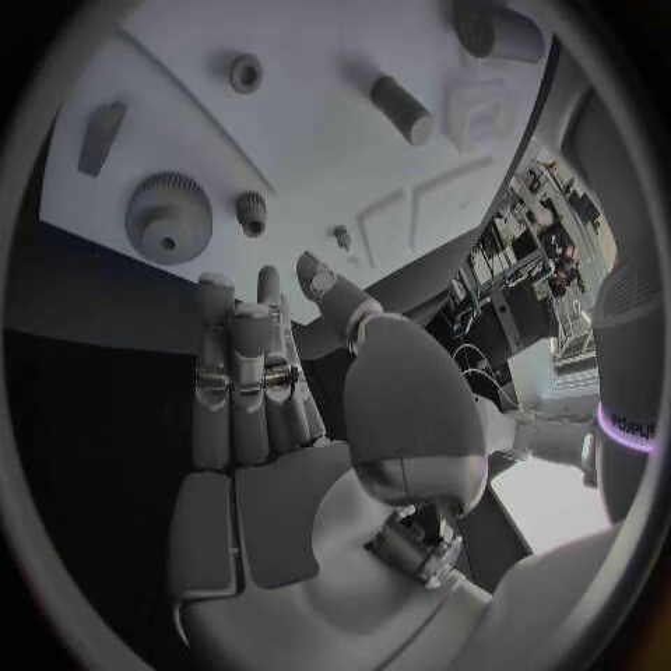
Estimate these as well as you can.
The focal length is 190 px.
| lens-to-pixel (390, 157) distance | 4.6 in. |
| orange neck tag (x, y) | Can't see any orange neck tag. |
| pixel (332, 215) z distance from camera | 6.4 in. |
